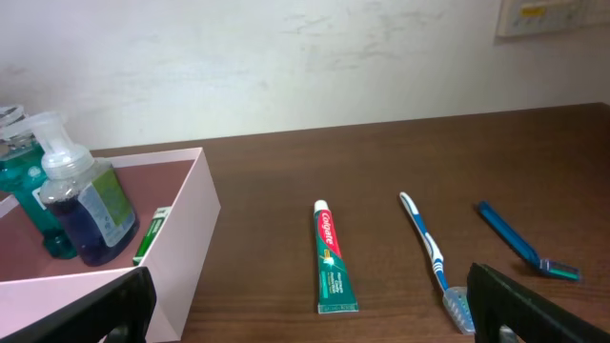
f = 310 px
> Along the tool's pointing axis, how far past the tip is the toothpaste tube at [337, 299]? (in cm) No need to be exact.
Approx. 13 centimeters
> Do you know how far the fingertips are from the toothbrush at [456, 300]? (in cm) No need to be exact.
Approx. 5 centimeters
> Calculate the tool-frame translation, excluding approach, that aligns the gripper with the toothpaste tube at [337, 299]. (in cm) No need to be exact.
3 centimeters to the right / 15 centimeters down
